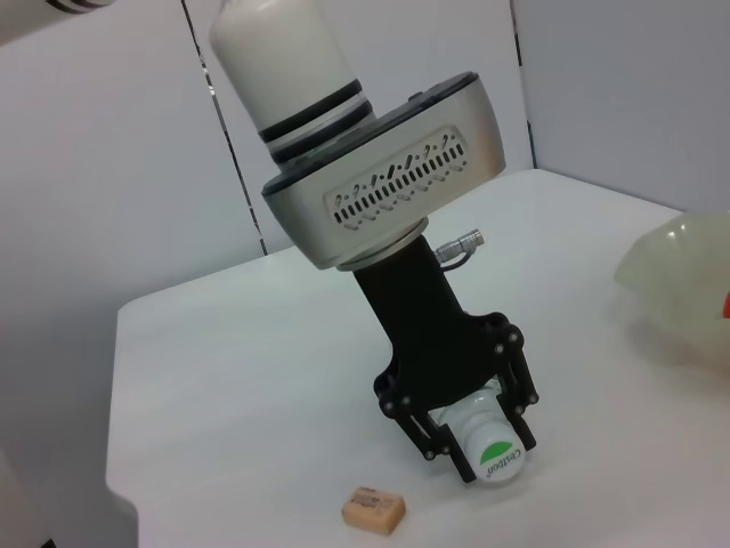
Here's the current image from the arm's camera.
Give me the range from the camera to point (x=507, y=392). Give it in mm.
403
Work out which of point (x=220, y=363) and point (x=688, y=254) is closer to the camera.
point (x=688, y=254)
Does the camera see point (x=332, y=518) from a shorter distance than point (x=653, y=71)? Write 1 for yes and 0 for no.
1
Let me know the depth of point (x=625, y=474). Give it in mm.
404
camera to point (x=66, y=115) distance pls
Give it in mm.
797
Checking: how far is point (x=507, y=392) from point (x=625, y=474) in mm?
83
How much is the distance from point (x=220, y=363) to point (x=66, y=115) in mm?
364
